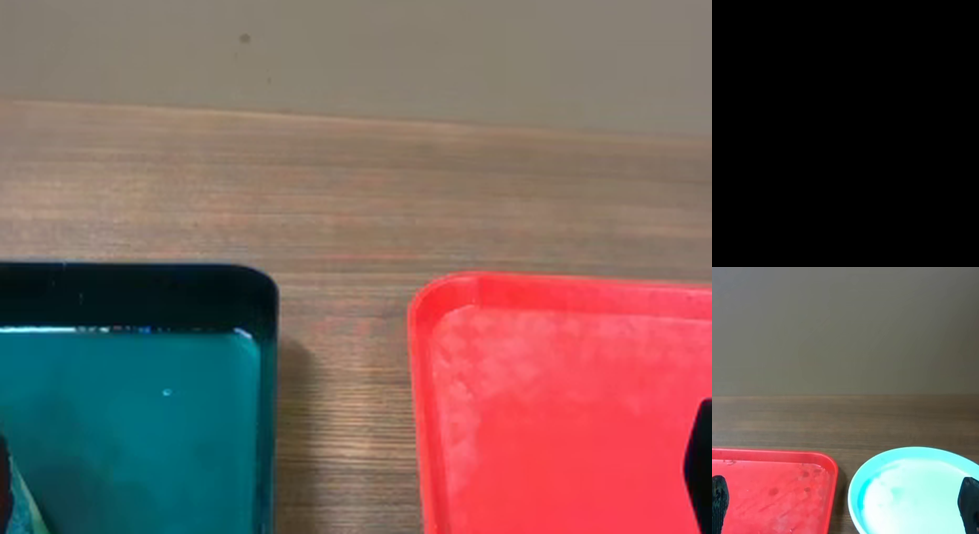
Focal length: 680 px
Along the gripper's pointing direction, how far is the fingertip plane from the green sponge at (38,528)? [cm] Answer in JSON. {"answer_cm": 10.2}
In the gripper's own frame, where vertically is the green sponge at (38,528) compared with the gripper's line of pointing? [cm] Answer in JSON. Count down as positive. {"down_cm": 15.1}
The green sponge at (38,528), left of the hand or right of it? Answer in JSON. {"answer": "left"}
